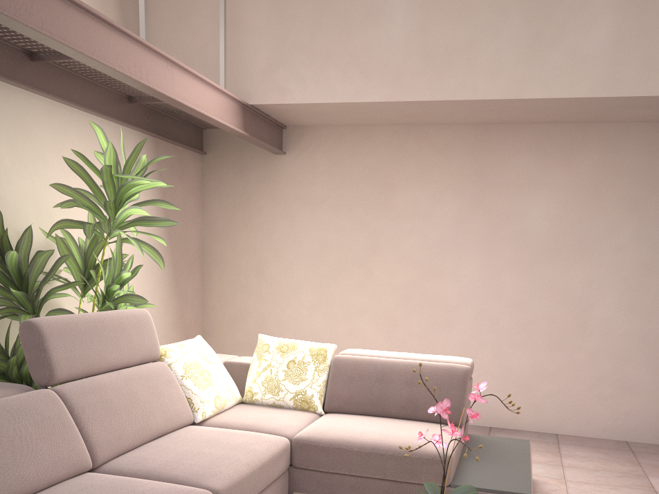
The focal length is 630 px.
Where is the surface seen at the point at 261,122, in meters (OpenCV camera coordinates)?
(-0.49, -0.86, 4.93)

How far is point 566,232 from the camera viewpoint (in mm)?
4666

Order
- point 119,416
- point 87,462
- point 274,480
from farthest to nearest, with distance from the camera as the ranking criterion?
point 274,480 > point 119,416 > point 87,462

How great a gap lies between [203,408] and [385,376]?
3.30ft

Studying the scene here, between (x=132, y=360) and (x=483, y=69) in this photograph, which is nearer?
(x=132, y=360)

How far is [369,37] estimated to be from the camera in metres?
4.45

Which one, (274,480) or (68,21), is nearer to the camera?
(274,480)

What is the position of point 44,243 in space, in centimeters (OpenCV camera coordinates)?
(-162, 0, 376)

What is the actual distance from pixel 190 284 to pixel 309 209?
3.81 feet

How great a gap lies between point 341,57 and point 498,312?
6.78 ft

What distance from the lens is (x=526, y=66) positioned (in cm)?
415

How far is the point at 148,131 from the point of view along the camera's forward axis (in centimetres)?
473

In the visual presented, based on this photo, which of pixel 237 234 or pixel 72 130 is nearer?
pixel 72 130

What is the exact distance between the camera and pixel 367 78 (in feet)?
14.6

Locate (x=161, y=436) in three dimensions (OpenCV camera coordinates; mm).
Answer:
(-777, 855, 2796)

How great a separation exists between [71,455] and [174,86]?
2.24 metres

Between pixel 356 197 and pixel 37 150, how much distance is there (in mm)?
2281

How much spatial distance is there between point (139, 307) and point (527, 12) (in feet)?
9.40

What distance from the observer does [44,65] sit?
384cm

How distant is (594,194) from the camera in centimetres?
463

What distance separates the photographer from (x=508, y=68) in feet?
13.7

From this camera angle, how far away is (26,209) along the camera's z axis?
3644 millimetres

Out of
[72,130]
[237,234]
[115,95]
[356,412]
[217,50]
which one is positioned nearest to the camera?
[356,412]
